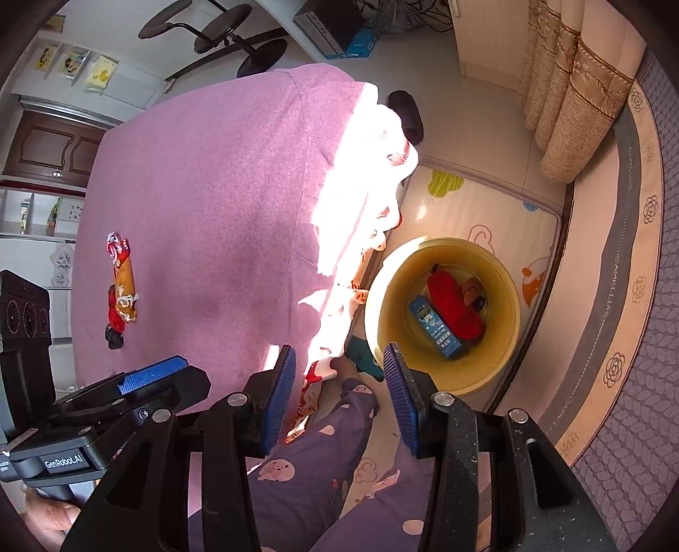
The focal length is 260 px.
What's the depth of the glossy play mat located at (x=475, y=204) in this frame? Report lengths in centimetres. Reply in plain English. The glossy play mat located at (x=475, y=204) has a depth from the camera of 63.7 centimetres.
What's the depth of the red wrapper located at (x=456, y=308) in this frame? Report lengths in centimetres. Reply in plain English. The red wrapper located at (x=456, y=308) has a depth from the camera of 59.5 centimetres.
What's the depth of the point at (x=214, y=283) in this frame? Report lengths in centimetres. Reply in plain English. The point at (x=214, y=283) has a depth from the camera of 31.2 centimetres.
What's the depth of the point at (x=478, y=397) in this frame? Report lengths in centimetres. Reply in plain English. The point at (x=478, y=397) has a depth from the camera of 62.7 centimetres.
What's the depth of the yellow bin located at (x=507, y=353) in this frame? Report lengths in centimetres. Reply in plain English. The yellow bin located at (x=507, y=353) has a depth from the camera of 37.2 centimetres.
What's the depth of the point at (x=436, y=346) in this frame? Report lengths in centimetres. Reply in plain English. The point at (x=436, y=346) has a depth from the camera of 64.1 centimetres.
